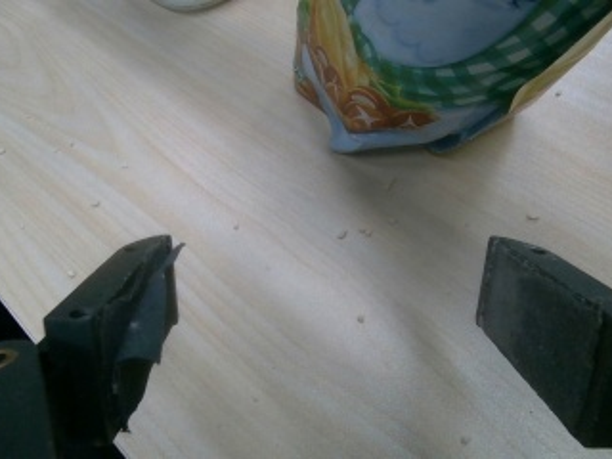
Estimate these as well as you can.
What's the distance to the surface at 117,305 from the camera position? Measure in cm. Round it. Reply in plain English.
In this image, the depth of the surface at 117,305 is roughly 7 centimetres.
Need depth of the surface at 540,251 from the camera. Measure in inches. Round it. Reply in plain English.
The surface at 540,251 is at a depth of 3 inches.
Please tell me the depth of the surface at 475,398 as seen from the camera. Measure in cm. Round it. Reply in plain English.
From the lens, the surface at 475,398 is about 12 centimetres away.
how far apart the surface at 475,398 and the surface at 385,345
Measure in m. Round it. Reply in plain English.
From the surface at 475,398 to the surface at 385,345 it is 0.03 metres.
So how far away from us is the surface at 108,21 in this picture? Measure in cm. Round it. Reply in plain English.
The camera sees the surface at 108,21 at a depth of 20 centimetres.
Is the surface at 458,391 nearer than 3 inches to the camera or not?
nope
